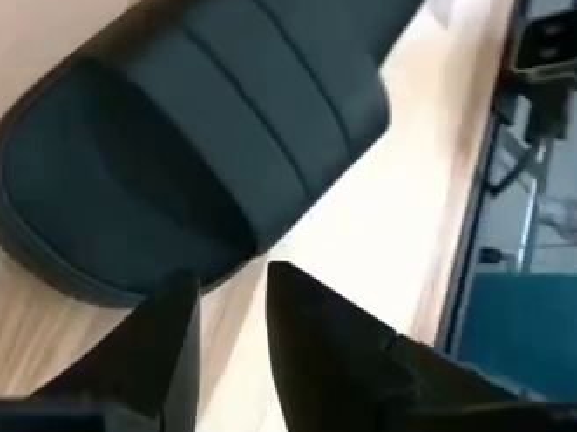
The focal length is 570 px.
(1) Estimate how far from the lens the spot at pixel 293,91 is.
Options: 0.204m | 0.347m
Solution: 0.204m
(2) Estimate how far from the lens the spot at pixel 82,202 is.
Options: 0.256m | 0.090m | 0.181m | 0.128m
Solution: 0.181m
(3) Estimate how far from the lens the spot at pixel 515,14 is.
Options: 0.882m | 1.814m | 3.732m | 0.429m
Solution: 0.429m
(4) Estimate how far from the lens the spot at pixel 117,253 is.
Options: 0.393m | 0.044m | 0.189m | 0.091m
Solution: 0.189m
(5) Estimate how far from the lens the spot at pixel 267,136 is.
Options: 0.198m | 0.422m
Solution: 0.198m
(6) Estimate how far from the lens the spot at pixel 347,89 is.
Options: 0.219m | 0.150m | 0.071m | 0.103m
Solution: 0.219m
